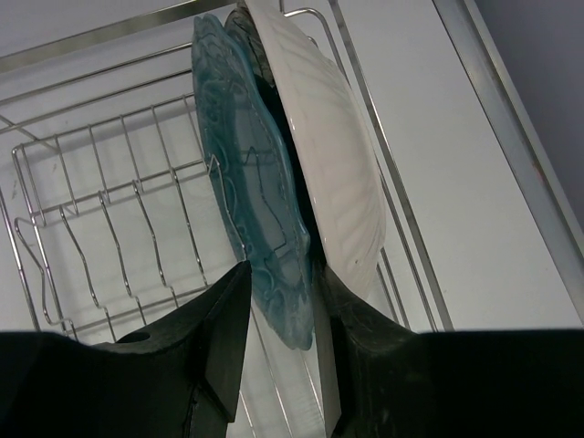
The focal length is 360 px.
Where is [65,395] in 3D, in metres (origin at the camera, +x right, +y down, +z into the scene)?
(-0.023, 0.017, 0.035)

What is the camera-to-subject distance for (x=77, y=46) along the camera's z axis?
0.786 feet

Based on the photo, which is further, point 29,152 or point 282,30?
point 29,152

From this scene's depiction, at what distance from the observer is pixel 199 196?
0.341 metres

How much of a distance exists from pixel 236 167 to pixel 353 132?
0.493 feet

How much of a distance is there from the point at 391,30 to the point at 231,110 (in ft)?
0.690

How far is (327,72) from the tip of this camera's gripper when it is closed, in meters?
0.088

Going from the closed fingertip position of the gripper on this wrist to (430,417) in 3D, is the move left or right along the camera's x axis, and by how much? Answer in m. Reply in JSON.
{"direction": "right", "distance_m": 0.017}

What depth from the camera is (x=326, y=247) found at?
0.135 metres

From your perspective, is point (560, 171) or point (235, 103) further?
point (560, 171)

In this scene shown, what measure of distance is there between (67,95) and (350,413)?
396 mm

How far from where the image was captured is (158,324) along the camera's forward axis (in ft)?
0.276

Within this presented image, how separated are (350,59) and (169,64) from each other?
0.585 ft

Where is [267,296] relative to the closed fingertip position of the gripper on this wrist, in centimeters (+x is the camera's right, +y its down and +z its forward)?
(-1.5, 3.7, 12.5)

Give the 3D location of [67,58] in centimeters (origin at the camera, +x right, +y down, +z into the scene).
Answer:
(-22.1, -15.9, 34.8)

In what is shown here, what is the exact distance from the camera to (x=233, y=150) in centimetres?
28.1

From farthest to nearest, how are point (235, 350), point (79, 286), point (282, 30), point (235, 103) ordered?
point (79, 286) → point (235, 103) → point (282, 30) → point (235, 350)

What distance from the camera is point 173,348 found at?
2.49 inches

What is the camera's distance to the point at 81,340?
32.8 centimetres

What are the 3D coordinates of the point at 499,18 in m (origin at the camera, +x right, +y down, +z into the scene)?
(0.209, -0.206, 0.362)

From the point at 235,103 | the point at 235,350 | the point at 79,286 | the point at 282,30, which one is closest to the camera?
the point at 235,350

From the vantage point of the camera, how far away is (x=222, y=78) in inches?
9.08

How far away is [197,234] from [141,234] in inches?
2.05

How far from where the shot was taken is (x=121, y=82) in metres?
0.347

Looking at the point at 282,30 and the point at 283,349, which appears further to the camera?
the point at 283,349

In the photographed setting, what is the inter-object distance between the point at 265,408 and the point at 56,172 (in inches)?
11.64

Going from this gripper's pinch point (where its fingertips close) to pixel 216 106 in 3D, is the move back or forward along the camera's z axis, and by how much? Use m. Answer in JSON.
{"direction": "forward", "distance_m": 0.110}
